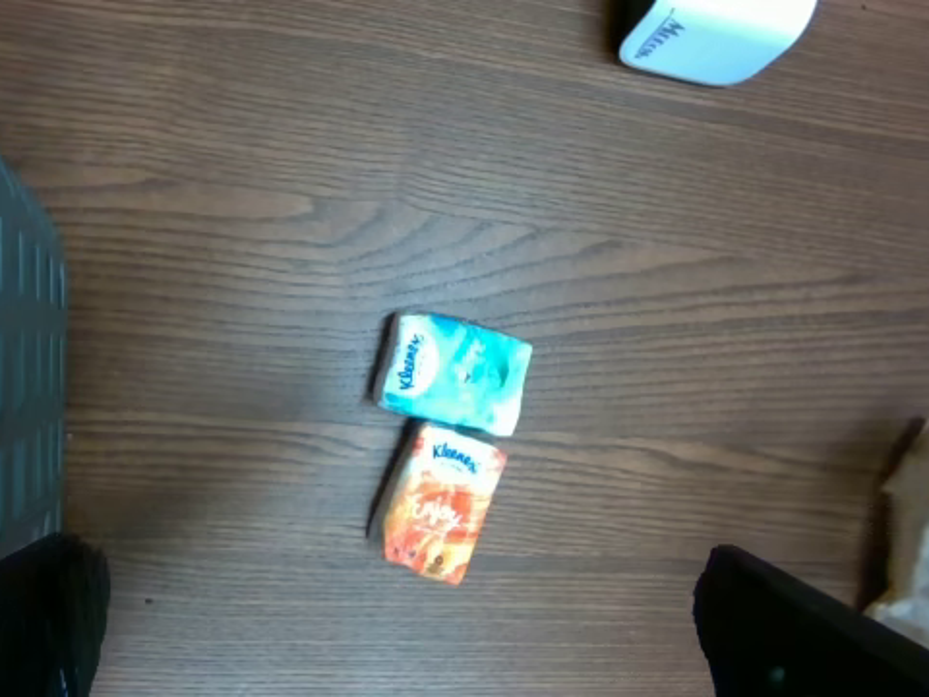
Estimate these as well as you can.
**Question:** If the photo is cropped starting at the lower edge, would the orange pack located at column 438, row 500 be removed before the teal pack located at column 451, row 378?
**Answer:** yes

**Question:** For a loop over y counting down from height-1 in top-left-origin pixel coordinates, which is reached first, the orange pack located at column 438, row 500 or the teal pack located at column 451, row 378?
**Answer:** the orange pack

